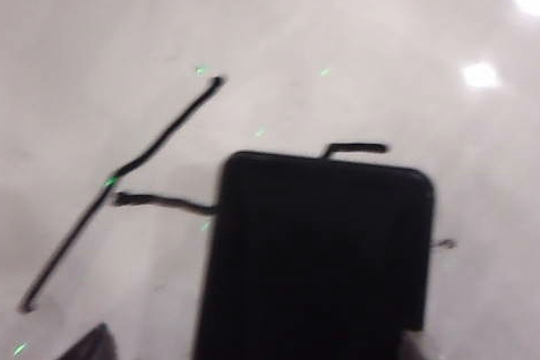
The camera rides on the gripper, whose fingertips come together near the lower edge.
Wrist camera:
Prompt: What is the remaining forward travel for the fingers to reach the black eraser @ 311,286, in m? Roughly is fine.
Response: 0.03 metres.

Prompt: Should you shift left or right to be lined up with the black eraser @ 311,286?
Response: Right.

